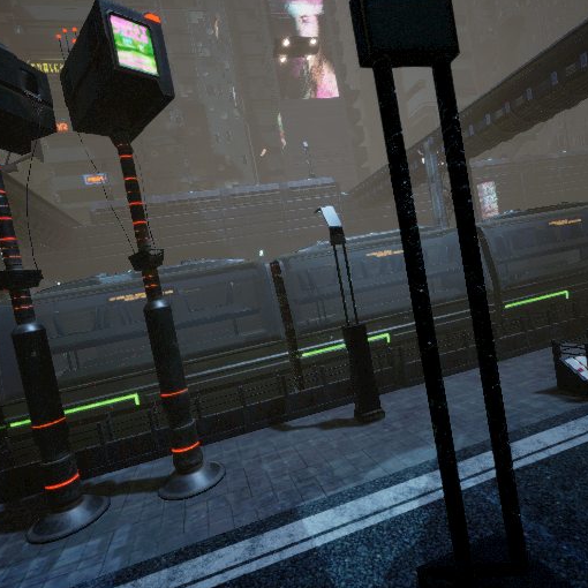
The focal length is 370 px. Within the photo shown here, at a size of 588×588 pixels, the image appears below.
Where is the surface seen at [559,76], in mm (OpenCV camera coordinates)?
(12179, -9927, 16966)

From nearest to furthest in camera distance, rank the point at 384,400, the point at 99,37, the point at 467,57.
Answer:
1. the point at 99,37
2. the point at 384,400
3. the point at 467,57

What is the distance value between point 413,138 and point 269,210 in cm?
4543

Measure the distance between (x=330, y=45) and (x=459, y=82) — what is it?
25.5 meters

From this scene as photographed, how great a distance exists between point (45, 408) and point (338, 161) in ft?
161

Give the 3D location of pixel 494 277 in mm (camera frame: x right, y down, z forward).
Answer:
(7804, -634, 14292)

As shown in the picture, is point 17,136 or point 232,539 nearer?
point 232,539

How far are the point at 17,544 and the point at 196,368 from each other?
17.9 feet

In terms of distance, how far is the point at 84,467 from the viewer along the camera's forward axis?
911 centimetres

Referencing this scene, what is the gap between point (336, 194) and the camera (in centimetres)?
3879

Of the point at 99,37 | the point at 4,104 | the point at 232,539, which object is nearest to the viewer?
the point at 232,539

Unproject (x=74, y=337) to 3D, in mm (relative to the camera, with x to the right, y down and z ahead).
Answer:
(-6257, 1247, 10581)

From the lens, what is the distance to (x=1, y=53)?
7.29m

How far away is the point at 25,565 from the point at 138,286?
13.2 metres

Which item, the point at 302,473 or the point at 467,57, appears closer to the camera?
the point at 302,473

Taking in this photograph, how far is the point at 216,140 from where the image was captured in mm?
47948

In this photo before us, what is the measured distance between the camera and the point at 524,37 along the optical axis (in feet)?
216

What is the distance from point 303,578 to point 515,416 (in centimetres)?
598

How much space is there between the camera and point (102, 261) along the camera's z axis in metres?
32.6

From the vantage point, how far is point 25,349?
7049 millimetres

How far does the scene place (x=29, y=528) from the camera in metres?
7.21

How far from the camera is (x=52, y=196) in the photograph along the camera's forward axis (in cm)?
4301

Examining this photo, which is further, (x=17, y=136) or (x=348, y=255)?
(x=348, y=255)
